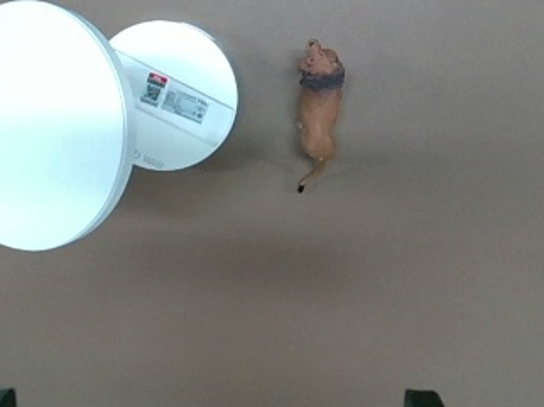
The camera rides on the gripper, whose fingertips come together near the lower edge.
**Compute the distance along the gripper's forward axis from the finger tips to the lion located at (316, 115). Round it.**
13 in forward.

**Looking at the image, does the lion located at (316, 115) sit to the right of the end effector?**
yes

